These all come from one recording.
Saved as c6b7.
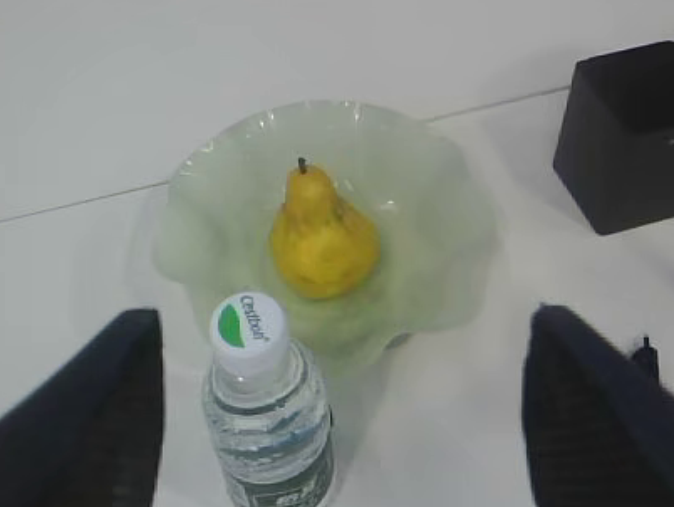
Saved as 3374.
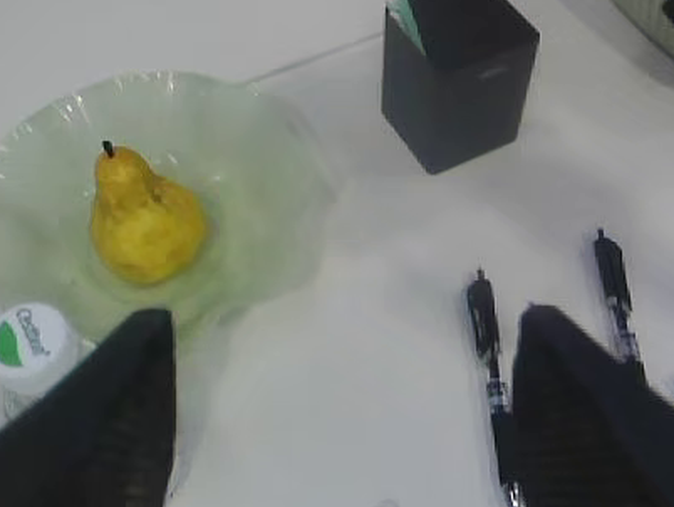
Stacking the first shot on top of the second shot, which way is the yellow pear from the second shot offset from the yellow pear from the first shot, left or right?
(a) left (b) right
(a)
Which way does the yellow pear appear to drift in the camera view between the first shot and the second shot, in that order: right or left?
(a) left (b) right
(a)
